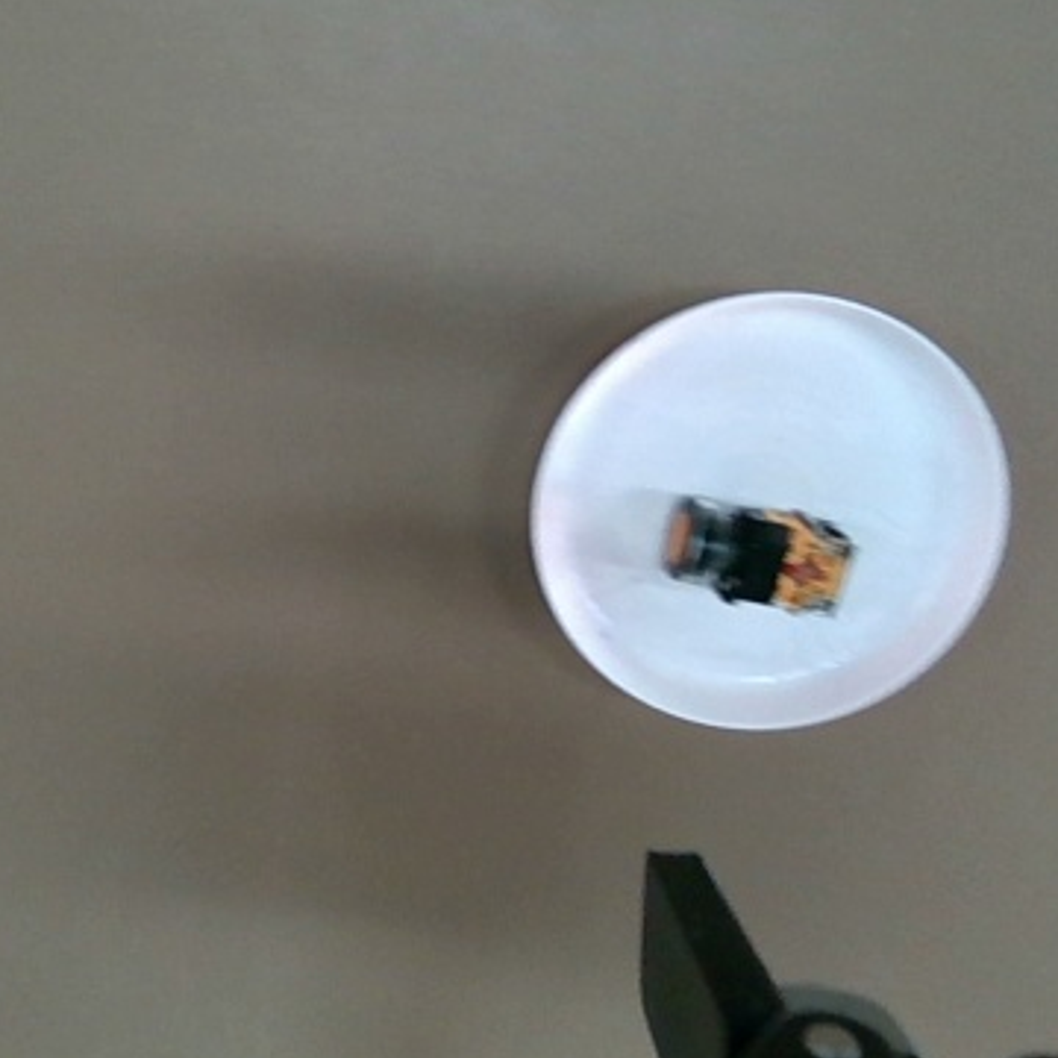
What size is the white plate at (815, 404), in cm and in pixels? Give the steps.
Real size ≈ 18.8 cm
Edges: (533, 511), (1006, 511)
Size in the image = 1006 - 533 = 473 px
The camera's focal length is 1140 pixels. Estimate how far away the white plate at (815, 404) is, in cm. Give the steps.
Distance from the camera = focal length * real size / size in the image = 1140 * 18.8 / 473 = 45.3 cm
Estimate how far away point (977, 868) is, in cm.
51.2
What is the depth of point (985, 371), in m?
0.453
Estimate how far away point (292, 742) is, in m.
0.524
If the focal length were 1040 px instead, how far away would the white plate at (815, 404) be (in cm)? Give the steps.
Distance from the camera = focal length * real size / size in the image = 1040 * 18.8 / 473 = 41.3 cm
